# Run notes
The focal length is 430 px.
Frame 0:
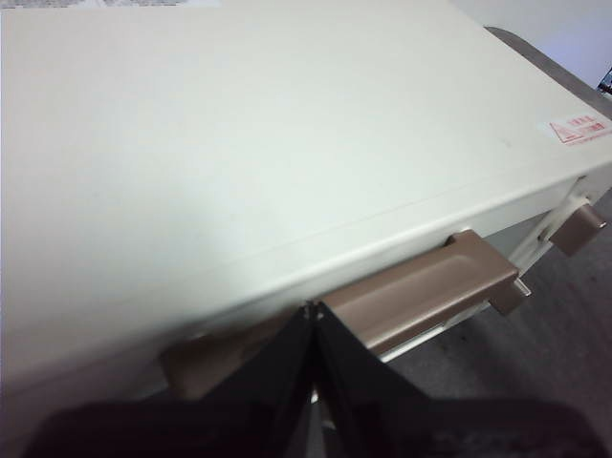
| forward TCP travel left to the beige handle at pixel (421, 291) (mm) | 33 |
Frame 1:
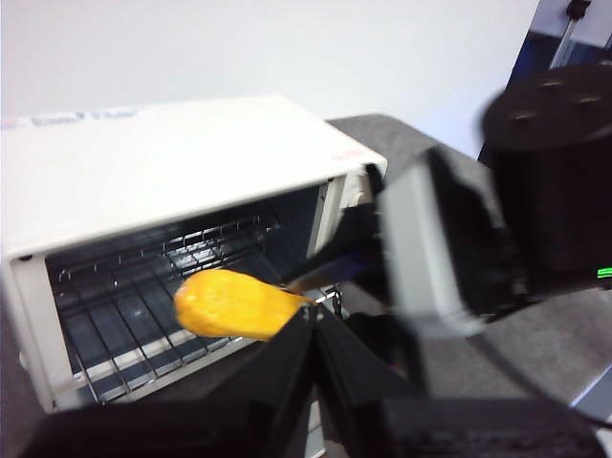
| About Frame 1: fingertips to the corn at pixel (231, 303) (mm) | 90 |
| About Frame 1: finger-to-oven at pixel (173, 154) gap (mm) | 314 |
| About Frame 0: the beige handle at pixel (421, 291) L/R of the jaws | right |
